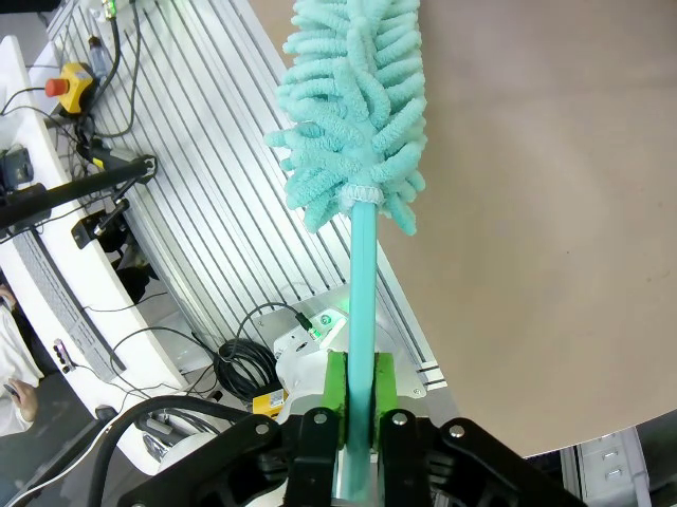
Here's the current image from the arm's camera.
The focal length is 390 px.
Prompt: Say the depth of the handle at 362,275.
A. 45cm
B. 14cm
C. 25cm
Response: B

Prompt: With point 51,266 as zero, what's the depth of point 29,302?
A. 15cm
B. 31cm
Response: A

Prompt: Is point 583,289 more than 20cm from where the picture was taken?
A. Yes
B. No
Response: A

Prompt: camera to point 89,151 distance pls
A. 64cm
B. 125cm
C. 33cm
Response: A

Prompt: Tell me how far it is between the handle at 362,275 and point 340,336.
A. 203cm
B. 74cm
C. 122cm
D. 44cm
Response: D

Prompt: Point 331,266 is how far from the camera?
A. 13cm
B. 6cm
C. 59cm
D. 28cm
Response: C

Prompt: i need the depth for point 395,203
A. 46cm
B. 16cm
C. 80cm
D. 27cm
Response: B

